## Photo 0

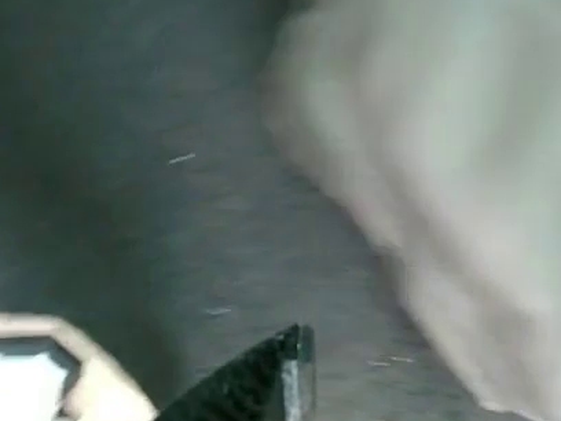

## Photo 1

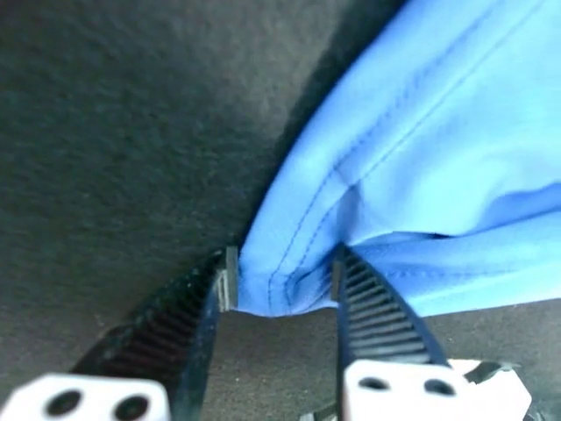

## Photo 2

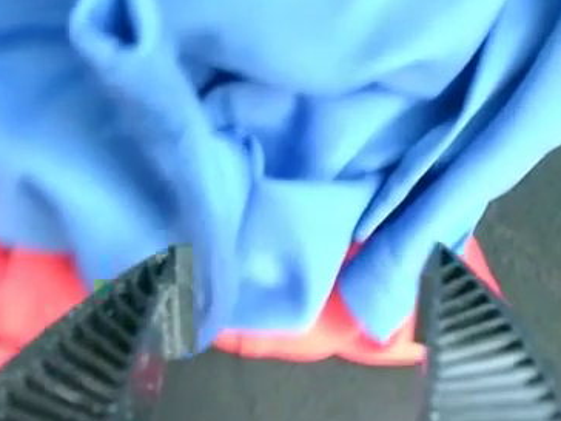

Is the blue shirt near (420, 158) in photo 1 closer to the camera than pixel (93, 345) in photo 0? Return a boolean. True
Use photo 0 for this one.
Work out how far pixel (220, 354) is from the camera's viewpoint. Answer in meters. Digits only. 0.19
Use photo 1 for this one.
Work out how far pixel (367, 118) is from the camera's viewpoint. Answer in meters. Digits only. 0.11
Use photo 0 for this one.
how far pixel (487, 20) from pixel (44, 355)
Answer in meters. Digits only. 0.16
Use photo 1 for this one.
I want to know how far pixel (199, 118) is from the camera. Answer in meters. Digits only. 0.11
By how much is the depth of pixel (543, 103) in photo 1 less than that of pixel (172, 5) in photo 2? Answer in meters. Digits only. 0.05
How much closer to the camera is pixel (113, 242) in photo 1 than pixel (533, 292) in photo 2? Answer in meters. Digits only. 0.10
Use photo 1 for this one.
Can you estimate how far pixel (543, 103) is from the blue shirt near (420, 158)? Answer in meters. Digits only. 0.03
